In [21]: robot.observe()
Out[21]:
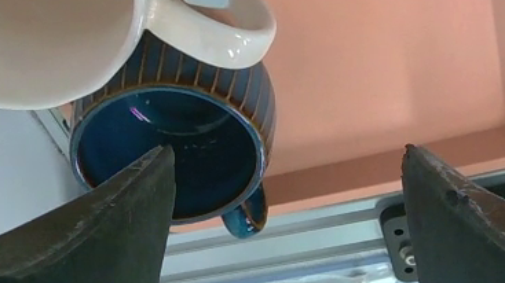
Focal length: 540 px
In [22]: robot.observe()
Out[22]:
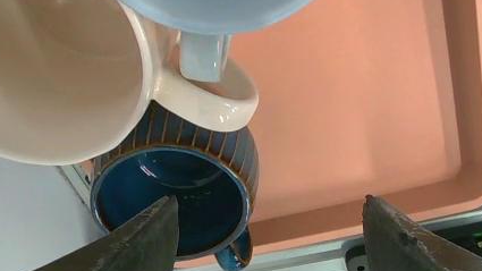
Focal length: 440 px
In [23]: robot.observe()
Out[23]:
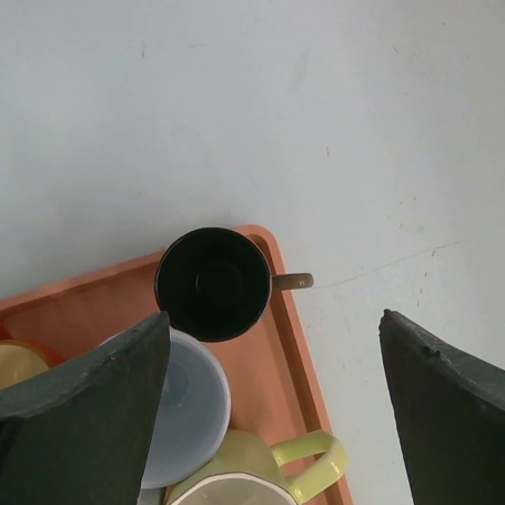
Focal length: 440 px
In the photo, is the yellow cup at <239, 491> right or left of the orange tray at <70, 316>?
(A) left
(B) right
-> B
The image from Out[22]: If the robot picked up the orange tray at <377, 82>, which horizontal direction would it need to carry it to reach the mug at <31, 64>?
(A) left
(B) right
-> A
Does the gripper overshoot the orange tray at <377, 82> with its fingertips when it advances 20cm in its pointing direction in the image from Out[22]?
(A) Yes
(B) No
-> A
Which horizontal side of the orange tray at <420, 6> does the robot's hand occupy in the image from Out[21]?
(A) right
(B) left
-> B
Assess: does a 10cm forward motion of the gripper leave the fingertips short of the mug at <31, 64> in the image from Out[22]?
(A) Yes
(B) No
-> B
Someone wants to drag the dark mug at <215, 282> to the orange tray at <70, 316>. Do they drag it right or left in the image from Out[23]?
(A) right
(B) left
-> B
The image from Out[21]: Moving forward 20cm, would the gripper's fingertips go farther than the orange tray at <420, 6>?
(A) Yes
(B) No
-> A
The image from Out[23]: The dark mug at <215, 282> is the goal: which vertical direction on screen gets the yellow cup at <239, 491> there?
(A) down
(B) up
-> B
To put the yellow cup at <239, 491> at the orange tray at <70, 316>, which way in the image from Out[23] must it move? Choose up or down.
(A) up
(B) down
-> A
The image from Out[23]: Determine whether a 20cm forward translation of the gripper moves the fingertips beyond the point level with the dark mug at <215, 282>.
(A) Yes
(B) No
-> A
